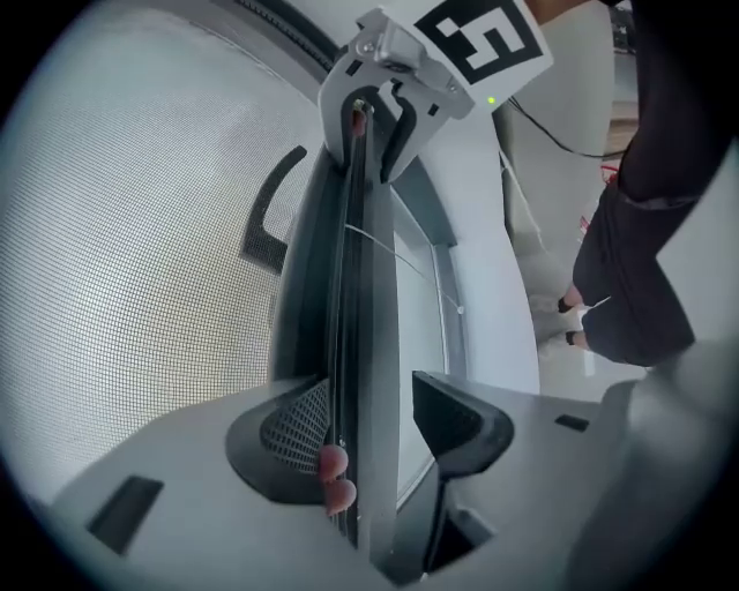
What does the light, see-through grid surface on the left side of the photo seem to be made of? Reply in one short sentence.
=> It seems to be made of a fine woven mesh.
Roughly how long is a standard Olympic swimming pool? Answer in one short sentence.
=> A standard Olympic swimming pool is 50 metres long.
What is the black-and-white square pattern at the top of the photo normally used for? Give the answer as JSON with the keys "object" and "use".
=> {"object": "square black-and-white marker", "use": "letting a camera identify and track the position of the thing it is attached to"}
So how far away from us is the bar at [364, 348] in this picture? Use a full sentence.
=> The distance from the camera to the bar at [364, 348] is 101 mm.
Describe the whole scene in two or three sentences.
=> A wide-angle view looks past pale gripper jaws with dark, textured pads towards a long, dark frame beside a pale mesh surface. Another gripper-like device with a black-and-white square marker is at the top, and fingertips show near the frame. On the right, a person in dark clothing is partly visible above a pale floor.
